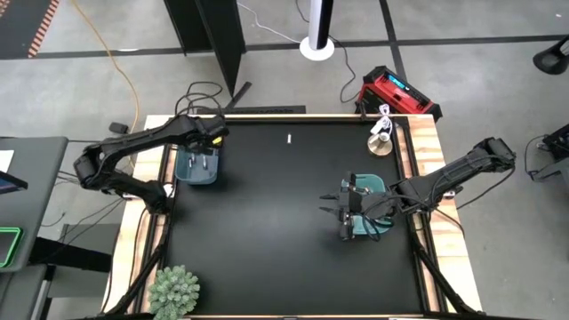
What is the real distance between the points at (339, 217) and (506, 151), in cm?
44.3
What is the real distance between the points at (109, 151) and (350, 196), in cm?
58.6
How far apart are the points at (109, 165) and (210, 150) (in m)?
0.326
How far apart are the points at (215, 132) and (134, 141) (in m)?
0.218
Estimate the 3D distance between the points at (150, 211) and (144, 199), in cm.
6.3
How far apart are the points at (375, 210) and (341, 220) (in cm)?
13.8
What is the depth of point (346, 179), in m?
0.783
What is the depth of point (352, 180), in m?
0.781
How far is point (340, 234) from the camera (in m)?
0.749
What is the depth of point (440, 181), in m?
0.685
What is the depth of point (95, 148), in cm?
68.3
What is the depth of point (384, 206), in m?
0.650
